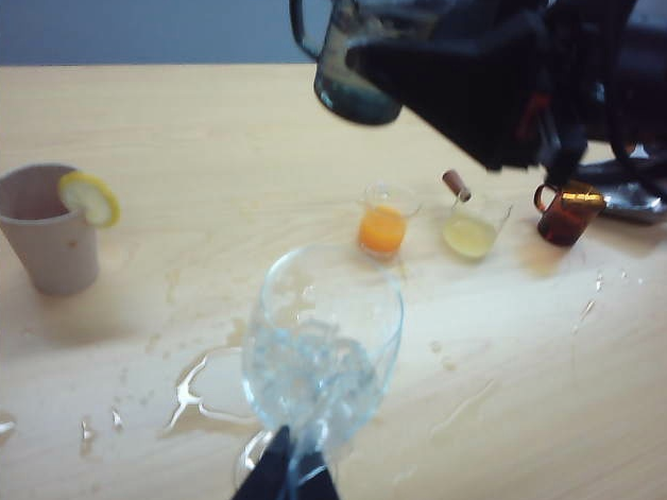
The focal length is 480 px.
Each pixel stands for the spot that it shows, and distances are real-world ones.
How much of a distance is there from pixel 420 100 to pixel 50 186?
332mm

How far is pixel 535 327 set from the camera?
0.493 meters

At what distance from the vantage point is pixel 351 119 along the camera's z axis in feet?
0.804

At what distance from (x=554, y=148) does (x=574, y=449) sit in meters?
0.329

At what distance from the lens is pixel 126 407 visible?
1.198 ft

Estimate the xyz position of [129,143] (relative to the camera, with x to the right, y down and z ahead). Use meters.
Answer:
(-0.247, -0.128, 0.590)

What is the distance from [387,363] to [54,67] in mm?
617

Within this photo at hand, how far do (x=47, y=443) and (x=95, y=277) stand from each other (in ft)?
0.492

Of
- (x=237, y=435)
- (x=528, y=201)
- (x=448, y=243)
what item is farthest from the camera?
(x=528, y=201)

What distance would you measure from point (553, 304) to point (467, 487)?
240 mm

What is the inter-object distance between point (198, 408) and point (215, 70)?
558mm

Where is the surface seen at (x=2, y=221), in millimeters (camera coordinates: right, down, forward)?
(-239, -21, 354)

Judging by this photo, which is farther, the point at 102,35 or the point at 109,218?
the point at 102,35

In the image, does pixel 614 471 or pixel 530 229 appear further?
pixel 530 229

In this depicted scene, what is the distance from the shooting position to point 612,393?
0.450m

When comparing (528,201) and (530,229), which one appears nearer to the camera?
(530,229)

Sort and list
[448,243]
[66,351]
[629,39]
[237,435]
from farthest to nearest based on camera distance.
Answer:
1. [448,243]
2. [66,351]
3. [237,435]
4. [629,39]

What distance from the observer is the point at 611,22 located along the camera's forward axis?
0.653ft

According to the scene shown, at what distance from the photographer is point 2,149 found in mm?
544

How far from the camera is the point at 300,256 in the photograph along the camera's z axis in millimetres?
506

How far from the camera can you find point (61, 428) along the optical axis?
347 mm

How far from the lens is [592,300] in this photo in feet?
1.755

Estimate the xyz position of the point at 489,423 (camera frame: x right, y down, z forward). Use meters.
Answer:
(0.132, 0.147, 0.407)
